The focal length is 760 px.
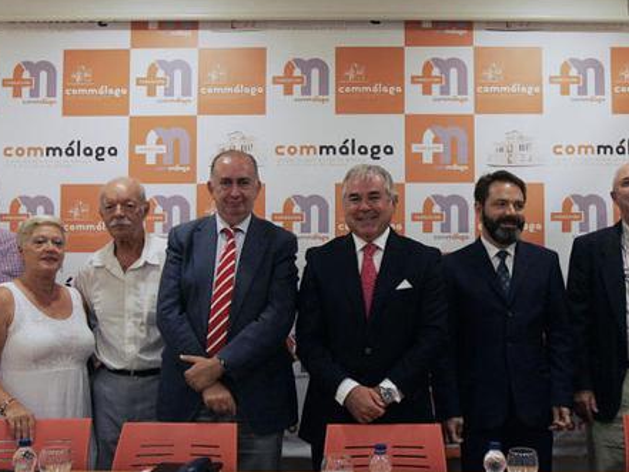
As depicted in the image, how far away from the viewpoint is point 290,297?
310cm

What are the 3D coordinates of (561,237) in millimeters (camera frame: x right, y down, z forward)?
(1257, 8, 3827)

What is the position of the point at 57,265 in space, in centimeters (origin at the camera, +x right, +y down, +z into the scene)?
(-99, 12, 303)

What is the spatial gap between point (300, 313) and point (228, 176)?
628 mm

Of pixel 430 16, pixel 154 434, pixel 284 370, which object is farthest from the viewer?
pixel 430 16

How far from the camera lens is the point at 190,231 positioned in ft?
10.5

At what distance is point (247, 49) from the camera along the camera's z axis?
156 inches

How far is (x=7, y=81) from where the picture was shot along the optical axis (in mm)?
4069

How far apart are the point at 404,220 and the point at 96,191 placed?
1.59 metres

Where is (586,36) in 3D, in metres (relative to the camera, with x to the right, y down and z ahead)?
(1.40, -1.03, 3.87)

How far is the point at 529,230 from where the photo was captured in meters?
3.84

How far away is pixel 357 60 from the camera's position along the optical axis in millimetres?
3928

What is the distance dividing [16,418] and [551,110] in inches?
111

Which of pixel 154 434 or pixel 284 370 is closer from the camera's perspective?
pixel 154 434

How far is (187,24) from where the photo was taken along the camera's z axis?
398 cm

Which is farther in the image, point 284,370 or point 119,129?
point 119,129

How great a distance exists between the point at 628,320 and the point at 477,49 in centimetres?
159

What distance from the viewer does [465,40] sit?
3.88 m

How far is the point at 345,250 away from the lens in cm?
312

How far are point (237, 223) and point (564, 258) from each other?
5.64 ft

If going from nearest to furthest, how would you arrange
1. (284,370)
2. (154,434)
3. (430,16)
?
(154,434) < (284,370) < (430,16)

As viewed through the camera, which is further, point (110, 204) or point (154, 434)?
point (110, 204)

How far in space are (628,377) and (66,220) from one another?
281 centimetres
